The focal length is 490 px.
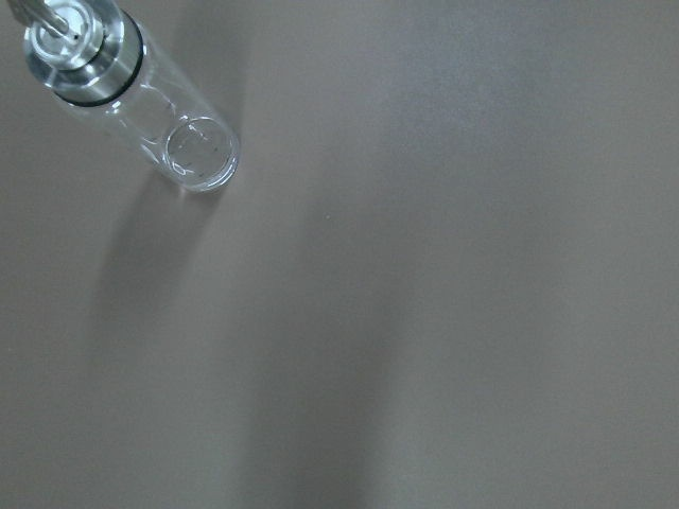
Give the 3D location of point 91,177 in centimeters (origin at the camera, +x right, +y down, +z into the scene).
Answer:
(-20.1, -6.1, 39.5)

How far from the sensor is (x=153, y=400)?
37.1 cm

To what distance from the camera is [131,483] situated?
366 millimetres

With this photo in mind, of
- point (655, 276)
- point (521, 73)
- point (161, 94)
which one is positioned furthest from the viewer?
point (521, 73)

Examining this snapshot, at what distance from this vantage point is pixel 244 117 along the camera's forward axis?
39.0cm

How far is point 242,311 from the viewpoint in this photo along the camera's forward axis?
1.226 feet

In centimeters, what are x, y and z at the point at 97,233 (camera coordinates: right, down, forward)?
(-19.3, -1.5, 38.9)

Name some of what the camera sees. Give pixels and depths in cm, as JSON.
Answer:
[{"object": "bottle", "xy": [135, 100], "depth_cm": 25.0}]

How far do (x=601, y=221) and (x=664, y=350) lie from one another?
0.333 ft

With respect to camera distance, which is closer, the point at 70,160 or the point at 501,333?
the point at 501,333

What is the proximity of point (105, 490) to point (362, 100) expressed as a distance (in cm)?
35.6

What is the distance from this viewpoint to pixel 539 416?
0.349 m

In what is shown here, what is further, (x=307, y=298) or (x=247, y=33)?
(x=247, y=33)

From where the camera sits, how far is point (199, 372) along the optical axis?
0.371 metres

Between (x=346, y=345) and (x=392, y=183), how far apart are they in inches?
5.00

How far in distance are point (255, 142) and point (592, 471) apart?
0.345 metres

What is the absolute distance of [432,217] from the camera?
1.215 ft

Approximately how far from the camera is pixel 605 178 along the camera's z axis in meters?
0.364
